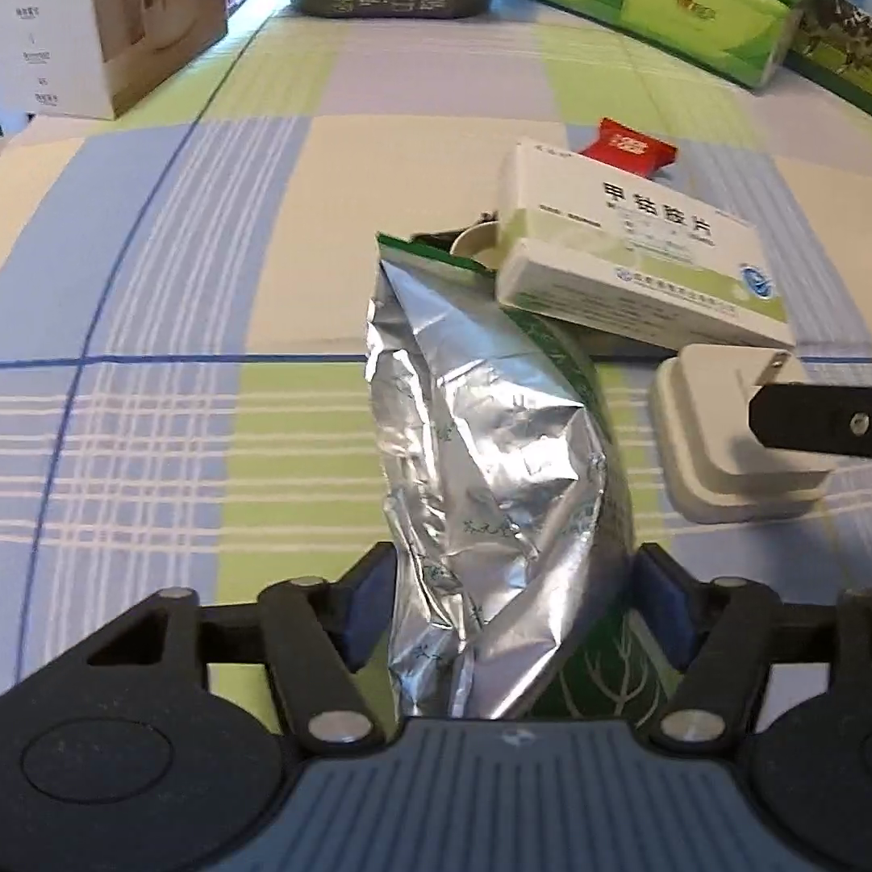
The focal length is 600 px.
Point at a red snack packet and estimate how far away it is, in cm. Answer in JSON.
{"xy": [629, 145], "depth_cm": 28.1}
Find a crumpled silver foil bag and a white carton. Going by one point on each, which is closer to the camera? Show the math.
Crumpled silver foil bag: at (481, 444), depth ≈ 14.2 cm
White carton: at (101, 1), depth ≈ 21.1 cm
Compare the depths: 14.2 < 21.1
Answer: crumpled silver foil bag
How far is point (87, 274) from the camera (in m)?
0.211
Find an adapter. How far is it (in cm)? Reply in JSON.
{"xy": [699, 420], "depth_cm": 18.9}
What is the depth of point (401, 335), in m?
0.159
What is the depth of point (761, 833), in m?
0.043
